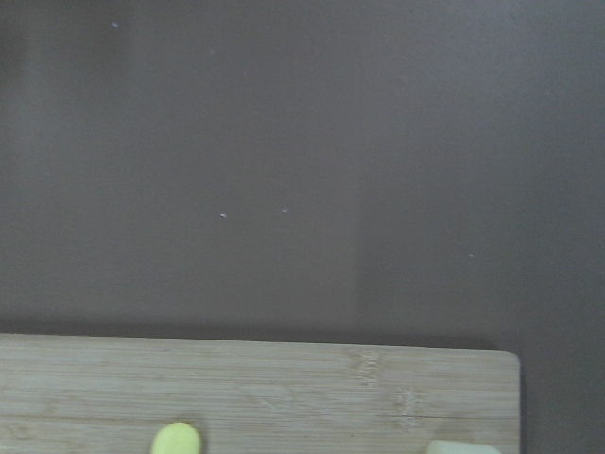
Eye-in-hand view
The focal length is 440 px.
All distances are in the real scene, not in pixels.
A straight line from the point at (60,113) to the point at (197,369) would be 6.5 inches long.
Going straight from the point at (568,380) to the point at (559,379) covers 0.2 inches.
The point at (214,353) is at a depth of 9.0 inches.
